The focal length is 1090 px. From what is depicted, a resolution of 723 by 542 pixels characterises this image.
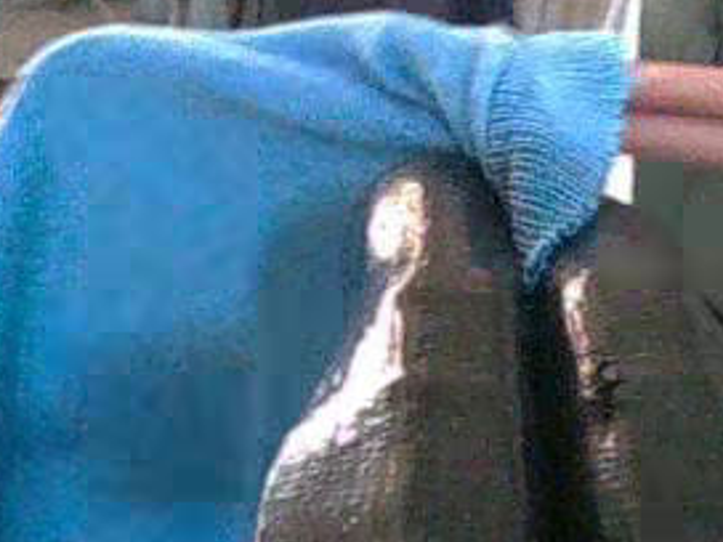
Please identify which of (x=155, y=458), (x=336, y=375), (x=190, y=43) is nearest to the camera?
(x=336, y=375)

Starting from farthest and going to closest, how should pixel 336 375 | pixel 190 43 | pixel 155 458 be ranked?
1. pixel 155 458
2. pixel 190 43
3. pixel 336 375

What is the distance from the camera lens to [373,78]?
4.10 inches

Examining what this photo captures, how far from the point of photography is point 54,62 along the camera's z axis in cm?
12.7

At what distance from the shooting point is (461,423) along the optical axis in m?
0.062

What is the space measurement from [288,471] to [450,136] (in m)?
0.043

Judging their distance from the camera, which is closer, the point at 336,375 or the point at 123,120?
the point at 336,375

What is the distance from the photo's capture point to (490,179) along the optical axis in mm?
88

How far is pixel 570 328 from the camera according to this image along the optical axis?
7.1cm

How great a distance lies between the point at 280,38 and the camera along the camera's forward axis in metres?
0.115

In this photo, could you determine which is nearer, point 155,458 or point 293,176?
point 293,176

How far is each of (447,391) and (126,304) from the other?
0.278 ft

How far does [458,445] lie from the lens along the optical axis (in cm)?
6.1

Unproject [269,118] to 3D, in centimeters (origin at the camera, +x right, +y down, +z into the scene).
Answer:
(-1.0, -1.7, 11.9)

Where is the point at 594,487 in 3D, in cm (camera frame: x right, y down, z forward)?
(1.3, 1.2, 6.1)

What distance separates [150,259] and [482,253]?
7.0 centimetres

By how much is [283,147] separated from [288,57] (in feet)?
0.036

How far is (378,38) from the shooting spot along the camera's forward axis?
0.101 m

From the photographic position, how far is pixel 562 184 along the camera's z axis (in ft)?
0.271

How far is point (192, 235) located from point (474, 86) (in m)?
0.054

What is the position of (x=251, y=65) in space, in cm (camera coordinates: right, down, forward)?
(-1.2, -2.3, 11.7)
